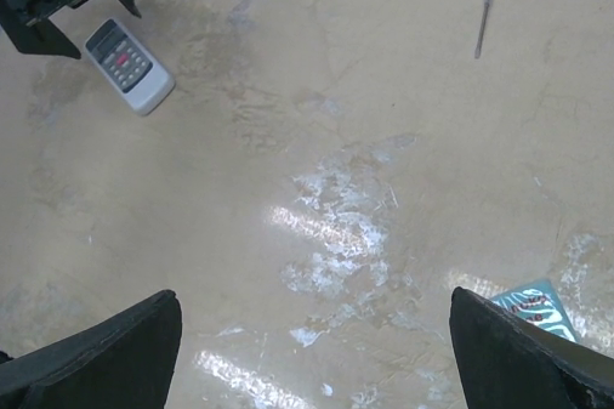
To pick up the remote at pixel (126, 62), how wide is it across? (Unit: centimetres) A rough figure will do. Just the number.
5
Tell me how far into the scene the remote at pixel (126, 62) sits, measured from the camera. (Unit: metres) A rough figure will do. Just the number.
0.51
